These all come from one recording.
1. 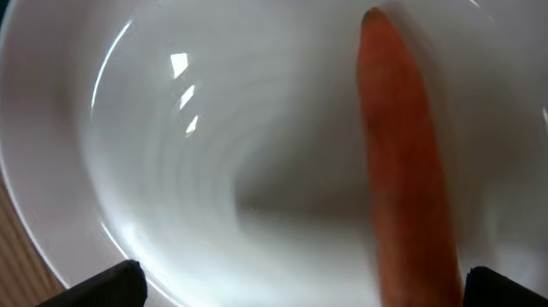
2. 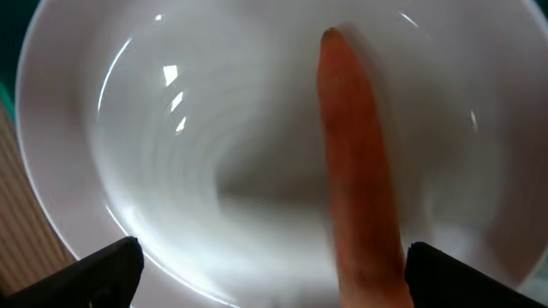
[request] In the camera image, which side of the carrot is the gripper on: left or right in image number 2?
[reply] left
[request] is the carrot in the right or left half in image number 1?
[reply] right
